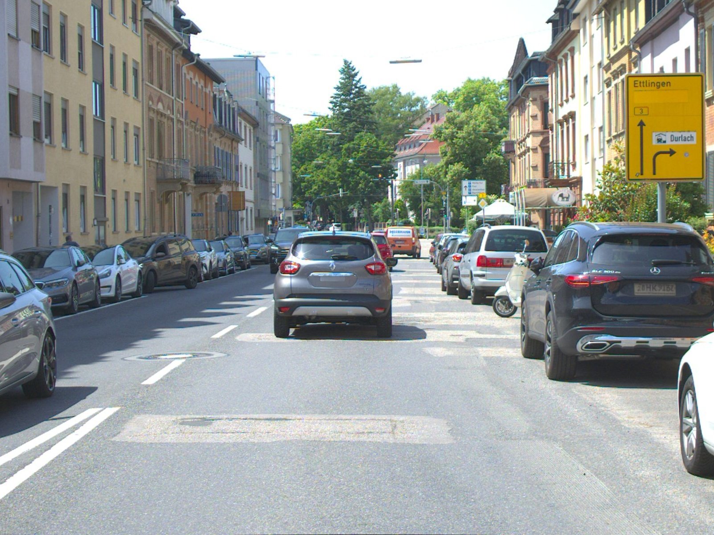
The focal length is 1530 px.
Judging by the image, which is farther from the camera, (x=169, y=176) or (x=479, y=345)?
(x=169, y=176)

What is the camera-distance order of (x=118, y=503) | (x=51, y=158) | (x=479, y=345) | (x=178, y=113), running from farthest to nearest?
(x=178, y=113), (x=51, y=158), (x=479, y=345), (x=118, y=503)

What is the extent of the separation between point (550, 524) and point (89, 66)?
149 feet

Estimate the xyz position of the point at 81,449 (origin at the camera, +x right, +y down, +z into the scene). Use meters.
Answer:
(-2.01, 1.32, 11.14)

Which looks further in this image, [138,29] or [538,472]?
[138,29]

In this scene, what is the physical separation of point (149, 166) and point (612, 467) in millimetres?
54821

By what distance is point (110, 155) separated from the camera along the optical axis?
55961 millimetres

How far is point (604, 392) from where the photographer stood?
49.2 feet

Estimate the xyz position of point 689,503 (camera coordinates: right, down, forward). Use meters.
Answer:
(1.93, 1.36, 8.89)

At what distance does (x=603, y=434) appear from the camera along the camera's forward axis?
1184 centimetres

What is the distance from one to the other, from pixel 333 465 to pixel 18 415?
4420mm

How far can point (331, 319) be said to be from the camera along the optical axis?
860 inches

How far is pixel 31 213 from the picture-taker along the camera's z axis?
4542cm

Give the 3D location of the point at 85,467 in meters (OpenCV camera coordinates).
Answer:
(-1.82, 1.33, 10.23)

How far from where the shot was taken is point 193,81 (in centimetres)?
7719

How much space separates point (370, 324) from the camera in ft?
73.4

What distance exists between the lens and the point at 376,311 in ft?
70.6

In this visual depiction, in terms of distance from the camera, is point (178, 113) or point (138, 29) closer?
point (138, 29)

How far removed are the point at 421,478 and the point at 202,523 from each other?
206 centimetres

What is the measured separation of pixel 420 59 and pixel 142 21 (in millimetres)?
11507

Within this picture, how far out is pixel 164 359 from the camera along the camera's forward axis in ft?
62.5

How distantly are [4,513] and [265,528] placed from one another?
1573mm

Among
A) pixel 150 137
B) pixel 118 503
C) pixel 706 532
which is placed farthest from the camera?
pixel 150 137
